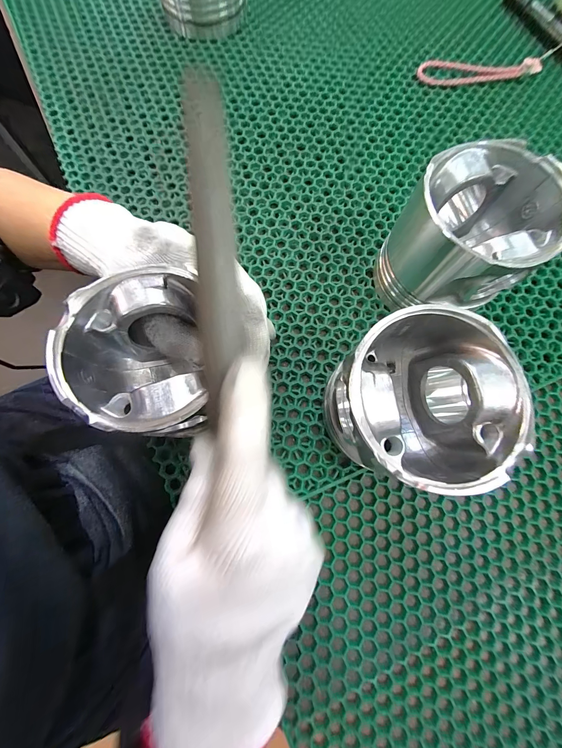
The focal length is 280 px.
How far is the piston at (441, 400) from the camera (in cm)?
18.2
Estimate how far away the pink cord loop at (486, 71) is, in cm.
30.5
